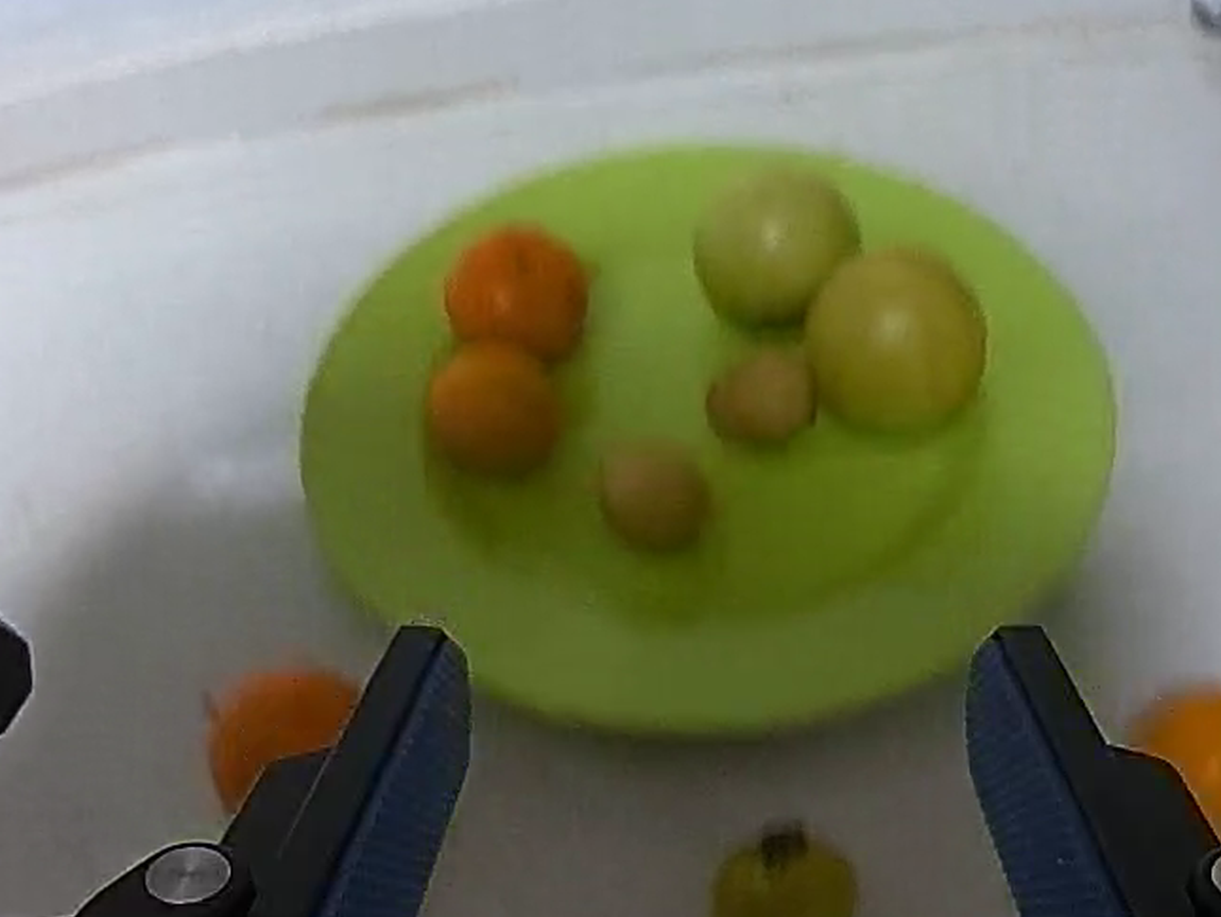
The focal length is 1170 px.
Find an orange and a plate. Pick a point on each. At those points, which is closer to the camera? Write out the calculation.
Orange: at (516, 286), depth ≈ 32.4 cm
Plate: at (853, 568), depth ≈ 28.5 cm
Compare the depths: 28.5 < 32.4
Answer: plate
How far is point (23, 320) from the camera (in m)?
0.378
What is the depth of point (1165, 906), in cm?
7.3
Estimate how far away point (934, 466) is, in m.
0.308
